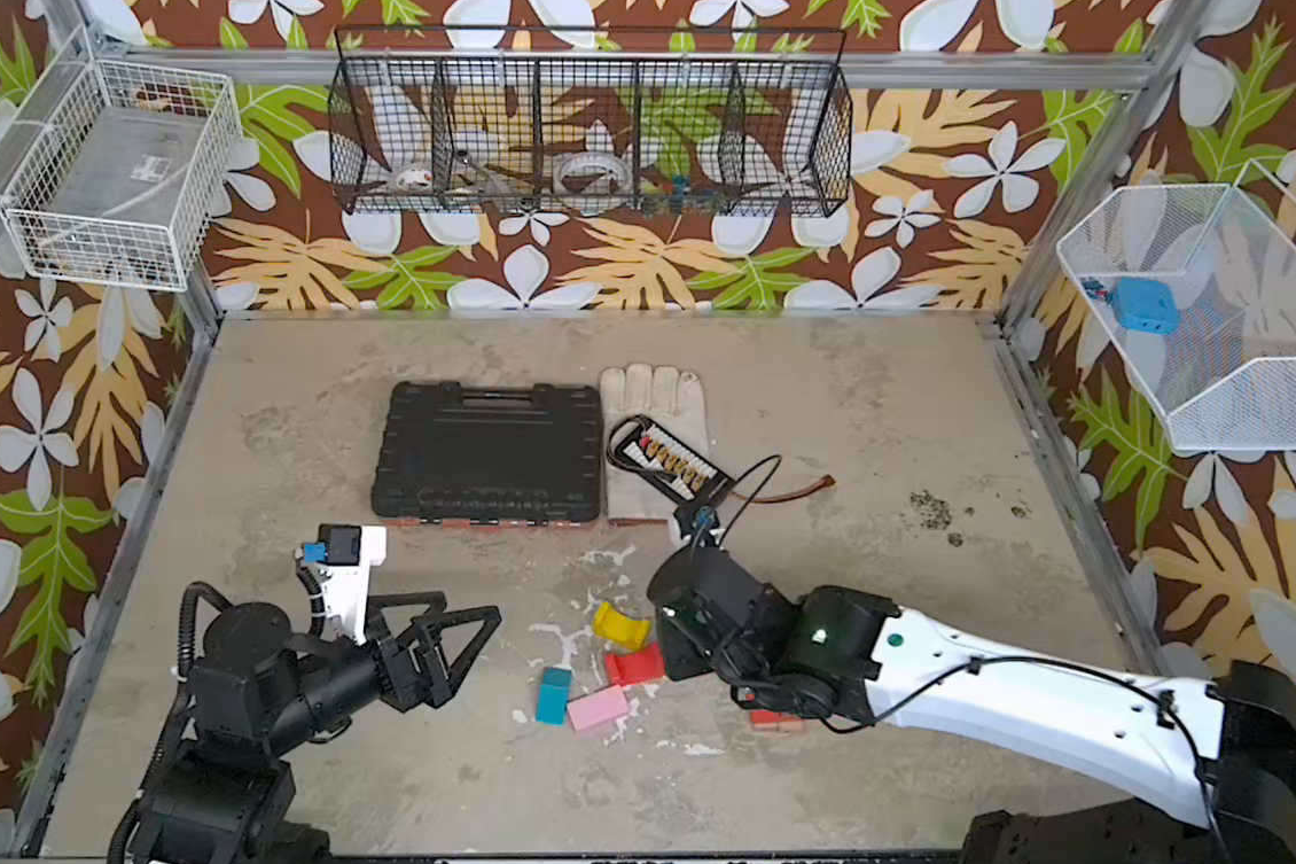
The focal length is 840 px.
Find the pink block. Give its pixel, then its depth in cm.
(603, 706), 86.7 cm
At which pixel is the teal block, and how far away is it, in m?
(551, 707), 0.869 m
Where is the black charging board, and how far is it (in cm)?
(701, 485), 101.3 cm
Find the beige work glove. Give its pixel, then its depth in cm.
(676, 397), 111.4 cm
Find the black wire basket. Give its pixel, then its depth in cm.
(442, 118), 98.0 cm
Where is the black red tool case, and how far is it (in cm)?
(445, 454), 101.2 cm
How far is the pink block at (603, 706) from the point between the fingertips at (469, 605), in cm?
23.8
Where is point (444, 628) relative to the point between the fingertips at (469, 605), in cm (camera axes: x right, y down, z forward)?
-0.9, -0.3, -8.2
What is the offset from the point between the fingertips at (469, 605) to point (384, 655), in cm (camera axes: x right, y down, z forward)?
-5.2, 1.5, -9.3
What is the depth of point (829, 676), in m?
0.541
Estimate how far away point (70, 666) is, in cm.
94.0
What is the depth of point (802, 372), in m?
1.167
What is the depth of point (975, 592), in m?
0.968
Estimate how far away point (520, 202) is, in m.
0.959
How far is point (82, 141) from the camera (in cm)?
89.4
